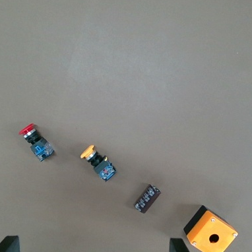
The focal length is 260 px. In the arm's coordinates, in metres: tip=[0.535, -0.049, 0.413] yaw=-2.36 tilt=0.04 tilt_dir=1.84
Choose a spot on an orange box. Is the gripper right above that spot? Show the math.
Orange box: pixel (210, 233)
Spot straight below the gripper: (111, 150)
Error right in the image: about 0.211 m
Error up in the image: about -0.171 m
Image right, in the arm's axes = (cos(yaw), sin(yaw)) = (cos(-2.36), sin(-2.36)) = (-0.710, -0.704)
Image up, in the arm's axes = (-sin(yaw), cos(yaw)) = (0.704, -0.710)
Move = error right * image right + error up * image up = 0.211 * (-0.710, -0.704) + (-0.171) * (0.704, -0.710) = (-0.270, -0.027) m
Target = tip + move = (0.535, -0.049) + (-0.270, -0.027) = (0.265, -0.076) m
Length of the move = sqrt((-0.270)^2 + (-0.027)^2) = 0.271 m
Lined up (within 0.02 m)? 0.271 >= 0.02, so no
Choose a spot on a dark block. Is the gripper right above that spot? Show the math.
Dark block: pixel (146, 198)
Spot straight below the gripper: (111, 150)
Error right in the image: about 0.079 m
Error up in the image: about -0.105 m
Image right, in the arm's axes = (cos(yaw), sin(yaw)) = (cos(-2.36), sin(-2.36)) = (-0.710, -0.704)
Image up, in the arm's axes = (-sin(yaw), cos(yaw)) = (0.704, -0.710)
Move = error right * image right + error up * image up = 0.079 * (-0.710, -0.704) + (-0.105) * (0.704, -0.710) = (-0.130, 0.019) m
Target = tip + move = (0.535, -0.049) + (-0.130, 0.019) = (0.405, -0.030) m
Length of the move = sqrt((-0.130)^2 + 0.019^2) = 0.131 m
Lined up (within 0.02 m)? 0.131 >= 0.02, so no
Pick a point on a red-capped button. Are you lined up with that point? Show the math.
Red-capped button: pixel (37, 142)
Spot straight below the gripper: (111, 150)
Error right in the image: about -0.155 m
Error up in the image: about 0.021 m
Image right, in the arm's axes = (cos(yaw), sin(yaw)) = (cos(-2.36), sin(-2.36)) = (-0.710, -0.704)
Image up, in the arm's axes = (-sin(yaw), cos(yaw)) = (0.704, -0.710)
Move = error right * image right + error up * image up = -0.155 * (-0.710, -0.704) + 0.021 * (0.704, -0.710) = (0.125, 0.094) m
Target = tip + move = (0.535, -0.049) + (0.125, 0.094) = (0.660, 0.045) m
Length of the move = sqrt(0.125^2 + 0.094^2) = 0.156 m
Lined up (within 0.02 m)? 0.156 >= 0.02, so no
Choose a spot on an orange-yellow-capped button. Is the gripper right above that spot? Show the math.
Orange-yellow-capped button: pixel (98, 161)
Spot straight below the gripper: (111, 150)
Error right in the image: about -0.026 m
Error up in the image: about -0.022 m
Image right, in the arm's axes = (cos(yaw), sin(yaw)) = (cos(-2.36), sin(-2.36)) = (-0.710, -0.704)
Image up, in the arm's axes = (-sin(yaw), cos(yaw)) = (0.704, -0.710)
Move = error right * image right + error up * image up = -0.026 * (-0.710, -0.704) + (-0.022) * (0.704, -0.710) = (0.003, 0.034) m
Target = tip + move = (0.535, -0.049) + (0.003, 0.034) = (0.538, -0.015) m
Length of the move = sqrt(0.003^2 + 0.034^2) = 0.034 m
Lined up (within 0.02 m)? 0.034 >= 0.02, so no
